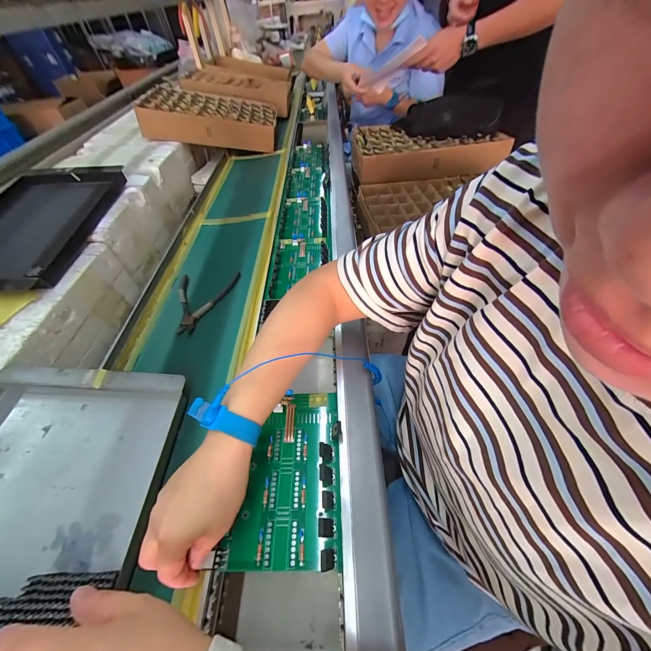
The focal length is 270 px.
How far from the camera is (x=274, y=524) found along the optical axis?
0.285 m

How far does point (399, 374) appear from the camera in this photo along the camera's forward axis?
1.804ft

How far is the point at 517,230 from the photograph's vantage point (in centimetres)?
20.0

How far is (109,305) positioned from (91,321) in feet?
0.167

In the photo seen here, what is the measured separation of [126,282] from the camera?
572 mm

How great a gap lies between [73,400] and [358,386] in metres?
0.366

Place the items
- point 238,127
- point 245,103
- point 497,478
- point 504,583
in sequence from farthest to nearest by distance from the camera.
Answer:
1. point 245,103
2. point 238,127
3. point 504,583
4. point 497,478

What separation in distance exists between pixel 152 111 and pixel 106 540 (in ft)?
3.239

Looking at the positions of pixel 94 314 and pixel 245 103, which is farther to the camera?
pixel 245 103

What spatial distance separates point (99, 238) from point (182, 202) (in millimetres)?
354

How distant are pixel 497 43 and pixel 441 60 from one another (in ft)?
0.445

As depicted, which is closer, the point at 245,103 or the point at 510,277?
the point at 510,277

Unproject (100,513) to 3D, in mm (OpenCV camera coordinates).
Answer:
(-234, 196, 285)

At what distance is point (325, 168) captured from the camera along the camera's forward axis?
80.2 centimetres

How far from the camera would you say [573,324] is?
0.085 m

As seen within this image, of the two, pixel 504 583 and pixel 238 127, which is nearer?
pixel 504 583

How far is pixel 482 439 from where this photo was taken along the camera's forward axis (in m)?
0.218

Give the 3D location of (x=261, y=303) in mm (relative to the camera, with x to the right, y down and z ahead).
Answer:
(-114, -38, 488)

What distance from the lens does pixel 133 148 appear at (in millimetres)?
769

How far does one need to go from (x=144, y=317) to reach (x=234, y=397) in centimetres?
31.3

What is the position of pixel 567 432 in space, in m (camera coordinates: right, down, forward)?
(0.154, 0.068, 0.174)

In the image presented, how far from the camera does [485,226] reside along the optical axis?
215 millimetres

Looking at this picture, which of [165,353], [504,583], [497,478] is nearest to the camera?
[497,478]
